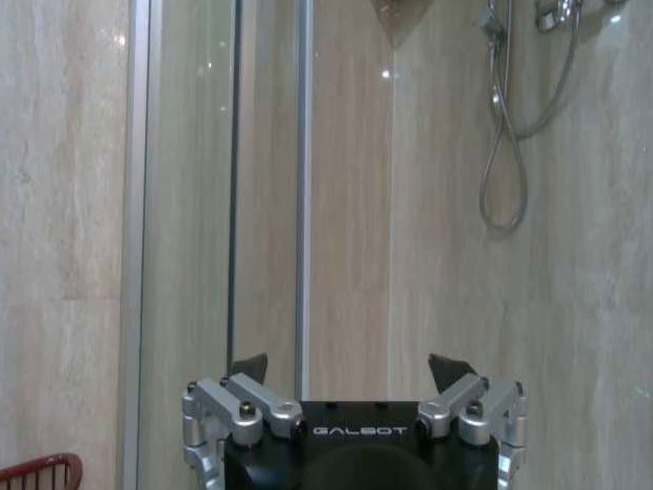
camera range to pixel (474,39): 104 centimetres.
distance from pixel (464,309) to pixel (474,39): 62 centimetres.
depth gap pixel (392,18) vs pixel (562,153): 37 centimetres.
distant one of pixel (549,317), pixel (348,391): Pixel (348,391).
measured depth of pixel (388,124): 125 centimetres.
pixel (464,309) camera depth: 102 centimetres.
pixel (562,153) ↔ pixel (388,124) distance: 56 centimetres.
